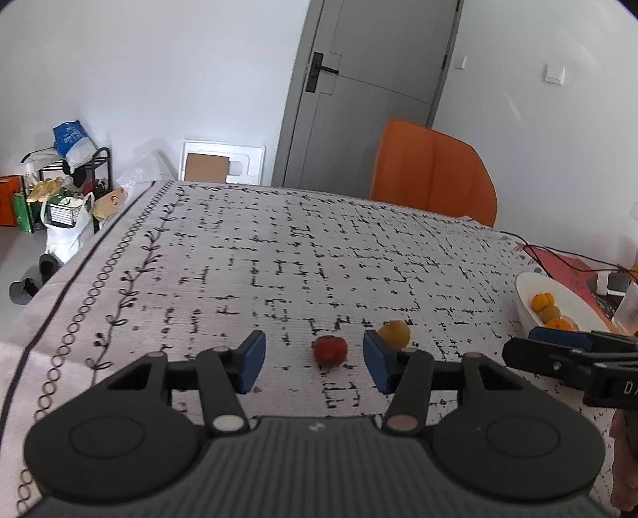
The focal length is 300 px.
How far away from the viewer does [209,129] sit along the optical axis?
4.660ft

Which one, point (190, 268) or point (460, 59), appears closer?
point (190, 268)

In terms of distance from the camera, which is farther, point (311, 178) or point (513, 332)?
point (311, 178)

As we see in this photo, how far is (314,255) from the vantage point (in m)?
0.32

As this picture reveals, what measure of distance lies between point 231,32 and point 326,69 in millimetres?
553

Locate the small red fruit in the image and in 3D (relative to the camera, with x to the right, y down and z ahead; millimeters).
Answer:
(329, 350), at (9, 56, 194)

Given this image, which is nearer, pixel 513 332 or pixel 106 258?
pixel 106 258

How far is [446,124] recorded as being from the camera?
1.46 meters

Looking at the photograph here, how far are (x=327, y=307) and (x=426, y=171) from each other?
0.69 meters

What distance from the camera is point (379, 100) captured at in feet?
4.83

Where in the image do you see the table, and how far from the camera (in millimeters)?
(279, 255), 301 millimeters

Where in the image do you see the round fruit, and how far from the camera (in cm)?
(394,334), 21.4 cm

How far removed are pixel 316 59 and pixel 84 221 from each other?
56.92 inches

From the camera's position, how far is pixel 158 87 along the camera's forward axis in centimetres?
121.2

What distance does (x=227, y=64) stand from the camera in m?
1.23

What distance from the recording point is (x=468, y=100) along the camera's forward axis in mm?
1248

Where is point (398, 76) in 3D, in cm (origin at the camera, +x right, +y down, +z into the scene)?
(46.9, -108.9, 139.9)

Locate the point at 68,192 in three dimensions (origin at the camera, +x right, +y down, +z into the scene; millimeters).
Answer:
(-1317, -394, 1123)

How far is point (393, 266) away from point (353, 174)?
4.859 ft

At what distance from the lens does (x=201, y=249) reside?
11.18 inches
